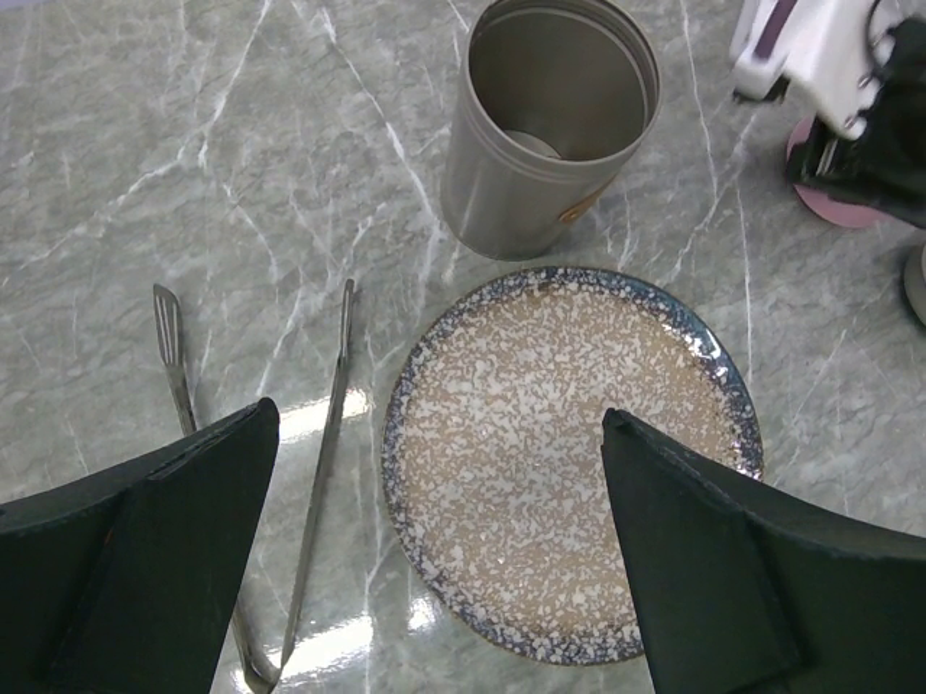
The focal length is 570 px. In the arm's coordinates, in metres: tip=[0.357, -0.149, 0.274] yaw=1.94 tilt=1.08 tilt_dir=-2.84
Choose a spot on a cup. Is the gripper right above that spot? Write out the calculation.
Cup: at (560, 86)
Where the gripper would land: (408, 446)
Gap right in the image ≈ 0.089 m
Gap up in the image ≈ 0.231 m
Image right, in the arm's axes = (cos(yaw), sin(yaw)) = (cos(1.94), sin(1.94)) = (-0.361, 0.933)
Image up, in the arm's axes = (-sin(yaw), cos(yaw)) = (-0.933, -0.361)
Move = gap right × image right + gap up × image up = 0.089 × (-0.361, 0.933) + 0.231 × (-0.933, -0.361) = (-0.248, 0.000) m
Goal = tip + move = (0.357, -0.149) + (-0.248, 0.000) = (0.109, -0.149) m
Length of the move = √((-0.248)² + 0.000²) = 0.248 m
Lined up (within 0.02 m)? 0.248 ≥ 0.02, so no
